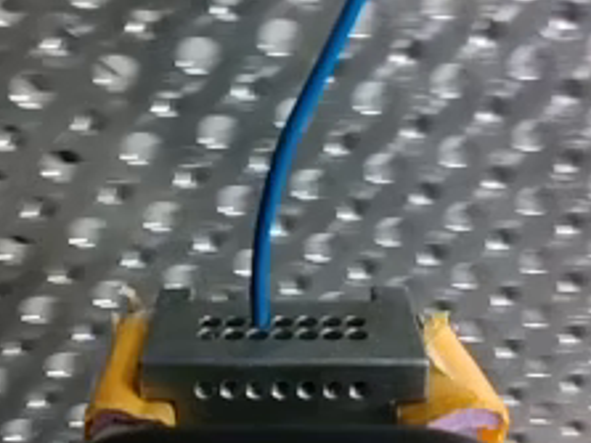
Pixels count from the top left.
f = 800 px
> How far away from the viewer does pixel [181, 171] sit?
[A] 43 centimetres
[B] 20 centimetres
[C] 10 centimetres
[B]
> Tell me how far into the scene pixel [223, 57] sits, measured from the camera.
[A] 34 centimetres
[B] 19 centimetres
[B]
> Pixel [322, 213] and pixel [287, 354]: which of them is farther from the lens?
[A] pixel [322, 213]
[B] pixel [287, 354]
[A]
